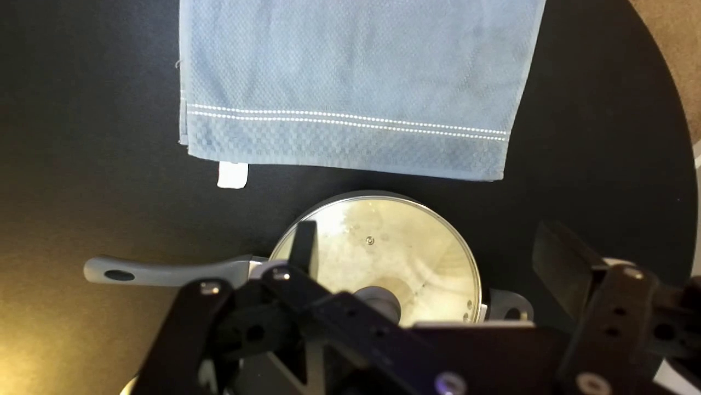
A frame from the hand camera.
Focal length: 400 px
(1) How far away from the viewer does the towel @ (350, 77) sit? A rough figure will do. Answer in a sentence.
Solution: The distance between the lens and the towel @ (350, 77) is 50 cm.
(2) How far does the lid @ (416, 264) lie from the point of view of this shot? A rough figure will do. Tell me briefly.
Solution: The lid @ (416, 264) is at a depth of 49 cm.
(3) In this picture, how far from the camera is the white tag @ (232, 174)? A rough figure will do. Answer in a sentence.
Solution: The white tag @ (232, 174) has a depth from the camera of 52 cm.
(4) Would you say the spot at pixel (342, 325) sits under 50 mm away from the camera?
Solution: No
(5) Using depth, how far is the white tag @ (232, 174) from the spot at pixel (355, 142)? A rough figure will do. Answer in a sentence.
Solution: The segment joining the white tag @ (232, 174) and the spot at pixel (355, 142) has a length of 17 cm.
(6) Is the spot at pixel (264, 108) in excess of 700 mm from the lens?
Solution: No
